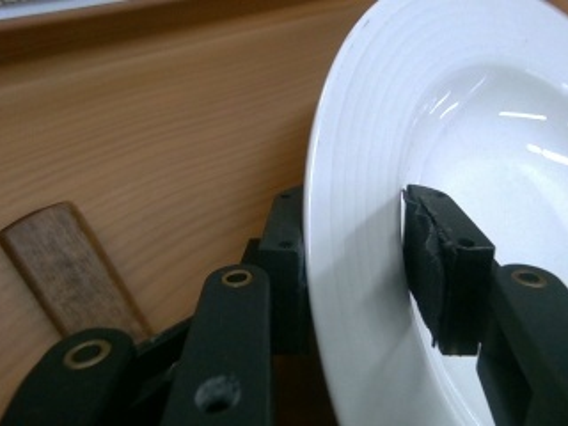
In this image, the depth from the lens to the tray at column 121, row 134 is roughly 11.2 cm.
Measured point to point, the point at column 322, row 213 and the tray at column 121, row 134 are 6.6 cm apart.
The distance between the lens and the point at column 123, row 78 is 11.6 cm.
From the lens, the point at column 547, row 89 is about 14.7 cm away.
